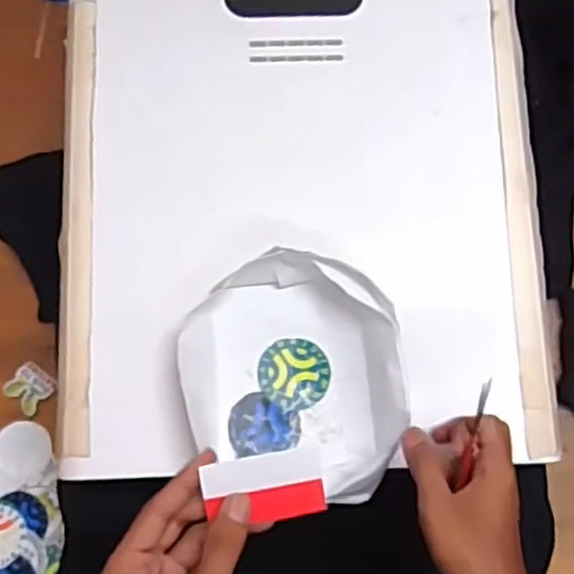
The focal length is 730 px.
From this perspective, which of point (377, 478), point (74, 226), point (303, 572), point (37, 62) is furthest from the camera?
point (37, 62)

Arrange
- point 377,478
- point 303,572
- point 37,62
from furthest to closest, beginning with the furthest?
point 37,62 → point 303,572 → point 377,478

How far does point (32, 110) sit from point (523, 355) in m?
0.597

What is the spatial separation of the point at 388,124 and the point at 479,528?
0.351 metres

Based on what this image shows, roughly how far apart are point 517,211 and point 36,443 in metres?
0.502

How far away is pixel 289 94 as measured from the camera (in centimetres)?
65.5

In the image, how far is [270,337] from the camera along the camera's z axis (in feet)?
1.933

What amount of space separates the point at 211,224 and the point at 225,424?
172 mm

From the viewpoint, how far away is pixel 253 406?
0.572m

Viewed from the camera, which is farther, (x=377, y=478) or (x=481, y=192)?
(x=481, y=192)

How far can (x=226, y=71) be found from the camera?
0.662 m

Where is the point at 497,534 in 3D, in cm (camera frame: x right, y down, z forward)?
(13.5, 15.8, 45.4)

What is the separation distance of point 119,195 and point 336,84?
21.0 centimetres

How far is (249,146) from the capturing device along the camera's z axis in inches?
25.40

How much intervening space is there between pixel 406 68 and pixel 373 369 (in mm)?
270

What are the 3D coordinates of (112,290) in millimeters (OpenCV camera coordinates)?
(-143, 5, 604)

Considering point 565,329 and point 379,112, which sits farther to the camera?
point 565,329

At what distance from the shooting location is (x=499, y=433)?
49.7 centimetres

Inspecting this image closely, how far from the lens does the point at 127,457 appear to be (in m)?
0.565

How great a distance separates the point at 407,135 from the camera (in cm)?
64.3

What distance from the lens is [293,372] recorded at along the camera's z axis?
0.582 meters

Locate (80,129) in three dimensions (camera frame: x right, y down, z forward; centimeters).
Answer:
(-17.7, -13.3, 64.6)

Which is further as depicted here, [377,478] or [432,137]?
[432,137]
